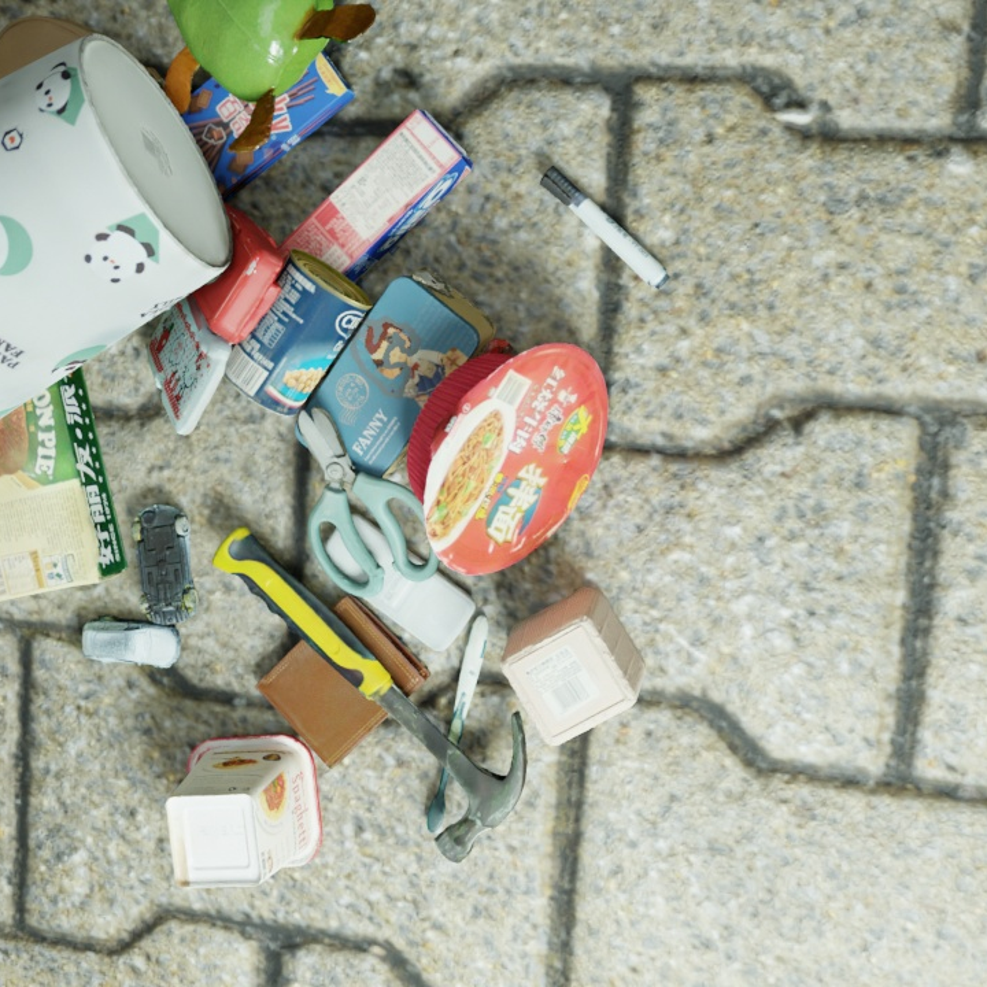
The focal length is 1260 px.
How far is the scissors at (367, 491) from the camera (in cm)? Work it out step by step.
Opposite edges: (309, 407), (365, 598)
Physical span across the line of sight ≈ 15.9 cm
Span in the image = √((365 − 309)² + (598 − 407)²) = 199 px
Distance from the camera = focal length × physical span ÷ span in the image = 1260 × 15.9 ÷ 199 = 100.7 cm
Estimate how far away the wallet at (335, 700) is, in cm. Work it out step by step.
Opposite edges: (293, 730), (394, 634)
Physical span across the line of sight ≈ 12.0 cm
Span in the image = √((394 − 293)² + (730 − 634)²) = 139 px
Distance from the camera = focal length × physical span ÷ span in the image = 1260 × 12.0 ÷ 139 = 108.8 cm
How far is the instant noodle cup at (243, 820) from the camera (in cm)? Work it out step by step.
Opposite edges: (166, 811), (320, 811)
Physical span across the line of sight ≈ 13.0 cm
Span in the image = 320 − 166 = 154 px
Distance from the camera = focal length × physical span ÷ span in the image = 1260 × 13.0 ÷ 154 = 106.4 cm
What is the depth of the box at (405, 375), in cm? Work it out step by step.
Opposite edges: (461, 294), (354, 466)
Physical span across the line of sight ≈ 16.3 cm
Span in the image = √((461 − 354)² + (466 − 294)²) = 203 px
Distance from the camera = focal length × physical span ÷ span in the image = 1260 × 16.3 ÷ 203 = 101.2 cm
